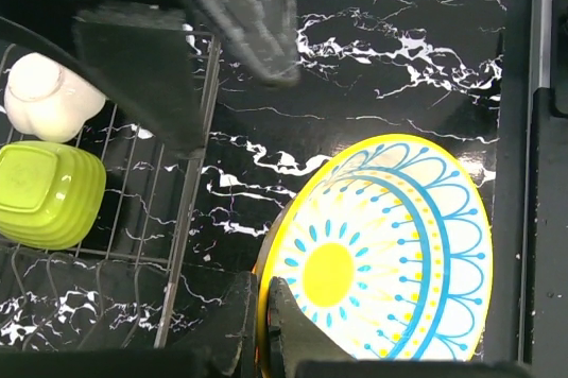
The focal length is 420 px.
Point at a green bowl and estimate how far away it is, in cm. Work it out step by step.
Position in the image: (45, 187)
Edges: (27, 244), (57, 145)
Apparent span = sqrt((57 - 27)^2 + (244 - 145)^2) = 103 px
Physical span: about 9.4 cm
Depth = focal length * physical span / apparent span = 420 * 9.4 / 103 = 38.3 cm
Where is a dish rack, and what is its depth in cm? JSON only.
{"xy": [104, 293], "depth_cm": 39.5}
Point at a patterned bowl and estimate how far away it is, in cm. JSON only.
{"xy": [380, 251], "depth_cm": 18.1}
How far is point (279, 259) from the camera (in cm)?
15.9
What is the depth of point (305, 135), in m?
0.419
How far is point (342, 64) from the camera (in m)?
0.436
